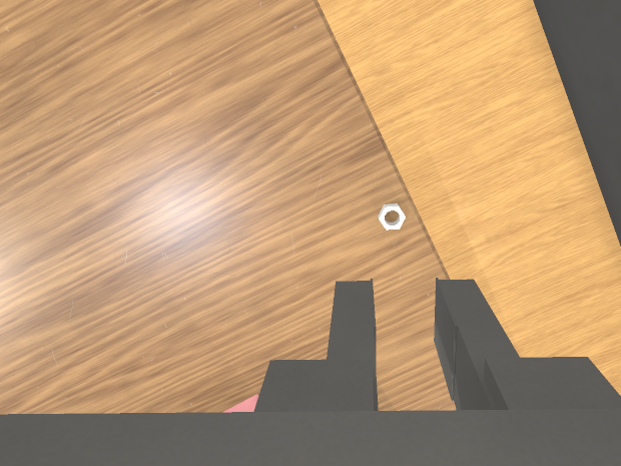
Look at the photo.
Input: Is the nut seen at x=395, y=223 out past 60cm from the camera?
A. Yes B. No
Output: B. No
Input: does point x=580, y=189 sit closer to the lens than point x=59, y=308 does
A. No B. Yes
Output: A. No
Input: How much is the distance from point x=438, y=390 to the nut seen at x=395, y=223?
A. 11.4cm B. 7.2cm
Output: A. 11.4cm
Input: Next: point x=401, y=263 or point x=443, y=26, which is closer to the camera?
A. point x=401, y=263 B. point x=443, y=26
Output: A. point x=401, y=263
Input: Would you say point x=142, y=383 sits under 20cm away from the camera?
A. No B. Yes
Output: A. No
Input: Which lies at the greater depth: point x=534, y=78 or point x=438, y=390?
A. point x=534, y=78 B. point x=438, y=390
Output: A. point x=534, y=78
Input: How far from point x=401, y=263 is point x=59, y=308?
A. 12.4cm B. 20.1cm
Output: B. 20.1cm
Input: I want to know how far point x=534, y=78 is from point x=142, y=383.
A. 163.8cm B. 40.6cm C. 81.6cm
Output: C. 81.6cm
